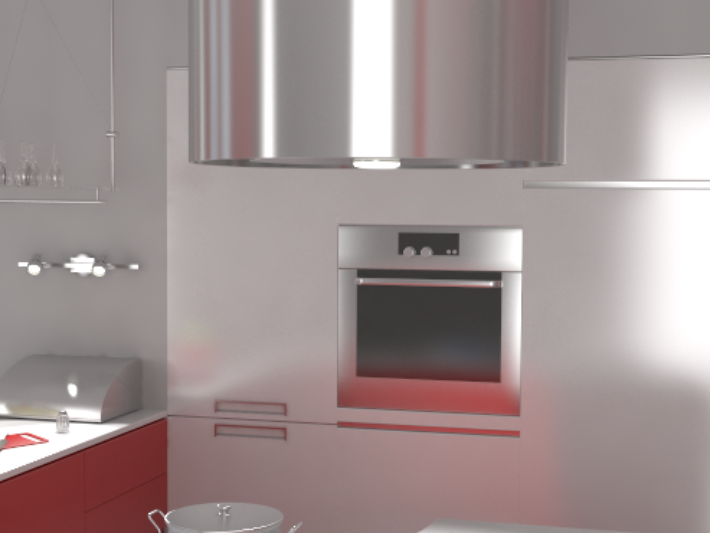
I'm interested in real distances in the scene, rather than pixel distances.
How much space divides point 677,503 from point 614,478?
0.20 meters

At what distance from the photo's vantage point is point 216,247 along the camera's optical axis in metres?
4.26

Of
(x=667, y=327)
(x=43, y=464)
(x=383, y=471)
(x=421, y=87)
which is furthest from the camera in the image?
(x=383, y=471)

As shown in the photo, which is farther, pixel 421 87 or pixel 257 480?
pixel 257 480

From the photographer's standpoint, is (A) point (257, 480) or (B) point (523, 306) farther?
(A) point (257, 480)

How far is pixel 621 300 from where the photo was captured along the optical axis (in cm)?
391

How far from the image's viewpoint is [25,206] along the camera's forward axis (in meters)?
4.44

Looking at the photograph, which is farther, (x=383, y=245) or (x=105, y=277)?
(x=105, y=277)

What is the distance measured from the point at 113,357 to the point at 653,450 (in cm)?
181

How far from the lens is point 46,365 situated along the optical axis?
4278mm

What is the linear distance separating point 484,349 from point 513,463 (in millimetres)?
370

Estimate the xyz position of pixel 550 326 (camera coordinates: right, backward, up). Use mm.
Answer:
(609, -3972, -186)

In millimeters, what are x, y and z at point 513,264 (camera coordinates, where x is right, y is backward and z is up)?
(495, -3996, 7)

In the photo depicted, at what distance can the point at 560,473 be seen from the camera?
3987 mm

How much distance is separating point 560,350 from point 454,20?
2.22 m

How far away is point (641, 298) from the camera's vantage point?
153 inches

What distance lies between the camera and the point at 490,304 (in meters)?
4.02

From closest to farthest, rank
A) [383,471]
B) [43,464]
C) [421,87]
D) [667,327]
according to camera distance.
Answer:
[421,87]
[43,464]
[667,327]
[383,471]

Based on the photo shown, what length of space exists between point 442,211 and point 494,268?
0.81 feet

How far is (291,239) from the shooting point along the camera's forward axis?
13.7 ft

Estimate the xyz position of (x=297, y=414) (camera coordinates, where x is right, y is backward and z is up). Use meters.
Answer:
(-0.19, -4.21, -0.49)

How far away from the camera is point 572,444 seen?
3.97 meters

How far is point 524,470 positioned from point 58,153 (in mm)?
1903
